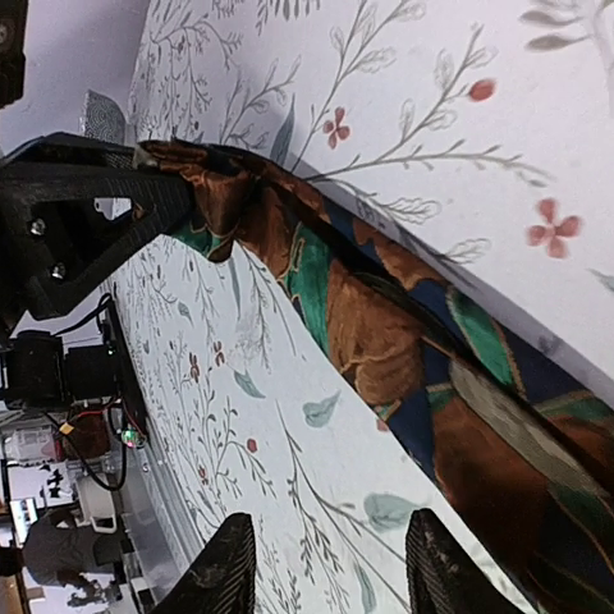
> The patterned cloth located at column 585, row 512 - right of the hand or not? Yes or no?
Yes.
